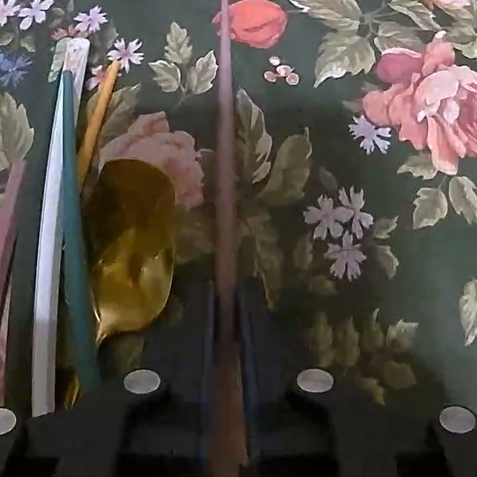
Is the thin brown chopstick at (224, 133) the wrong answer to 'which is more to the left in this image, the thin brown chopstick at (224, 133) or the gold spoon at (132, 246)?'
Yes
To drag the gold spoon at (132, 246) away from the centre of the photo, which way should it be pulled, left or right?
Left
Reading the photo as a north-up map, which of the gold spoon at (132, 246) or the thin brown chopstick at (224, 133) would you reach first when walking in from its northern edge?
The thin brown chopstick
